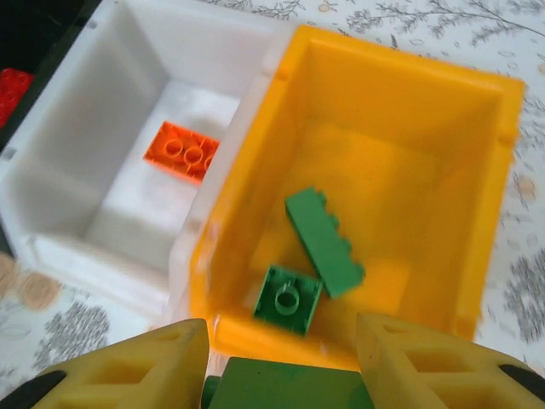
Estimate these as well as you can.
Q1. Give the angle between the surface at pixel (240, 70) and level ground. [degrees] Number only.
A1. 85

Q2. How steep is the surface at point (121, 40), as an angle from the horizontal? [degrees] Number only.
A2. 90

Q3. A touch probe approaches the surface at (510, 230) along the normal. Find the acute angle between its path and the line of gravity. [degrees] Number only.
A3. 0

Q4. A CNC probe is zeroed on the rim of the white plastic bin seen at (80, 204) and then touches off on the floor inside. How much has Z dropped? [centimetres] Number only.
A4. 8

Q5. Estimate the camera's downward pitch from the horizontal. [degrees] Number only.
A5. 72

